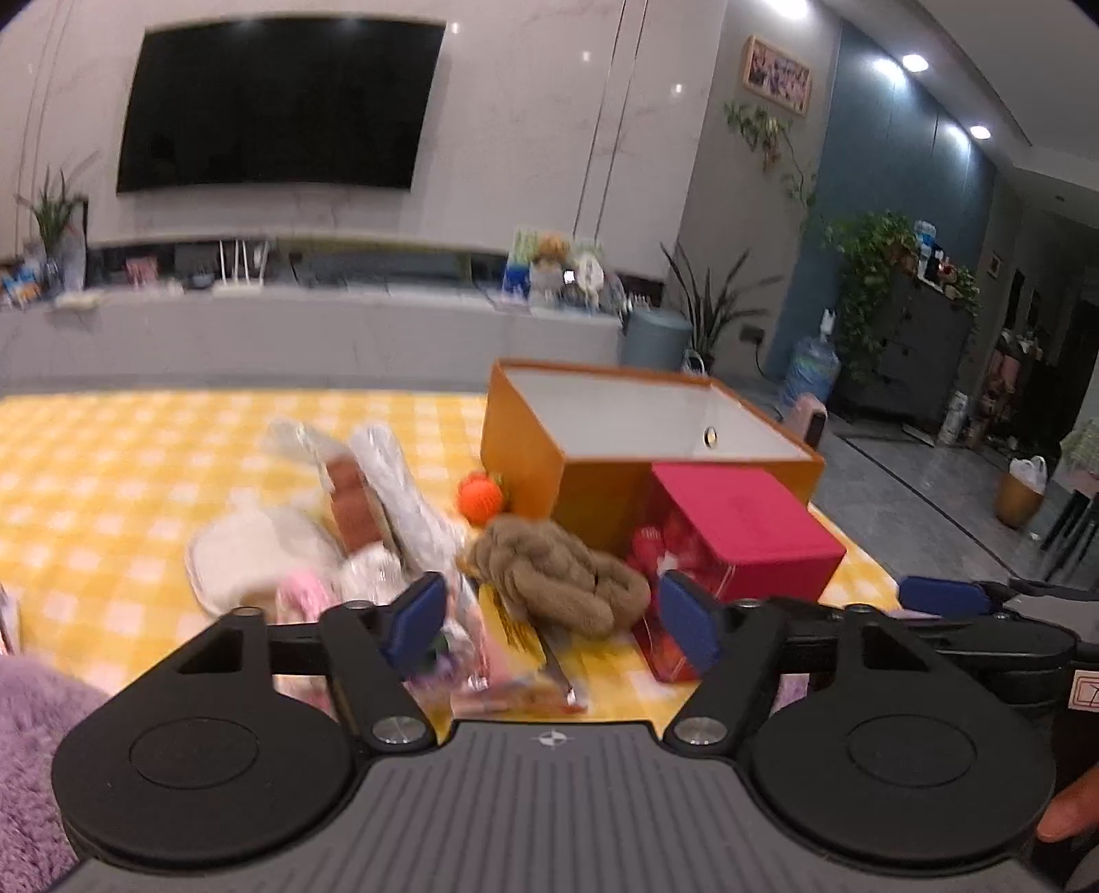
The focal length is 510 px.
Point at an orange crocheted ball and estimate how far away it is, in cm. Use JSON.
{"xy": [479, 494], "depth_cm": 46.0}
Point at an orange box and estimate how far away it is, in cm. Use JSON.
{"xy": [574, 466], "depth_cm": 37.3}
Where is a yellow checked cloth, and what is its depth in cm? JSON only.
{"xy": [135, 463], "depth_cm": 41.2}
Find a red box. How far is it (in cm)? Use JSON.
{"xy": [727, 525], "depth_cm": 32.0}
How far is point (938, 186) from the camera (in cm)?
232.0
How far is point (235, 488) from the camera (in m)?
0.43
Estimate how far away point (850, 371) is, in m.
2.51
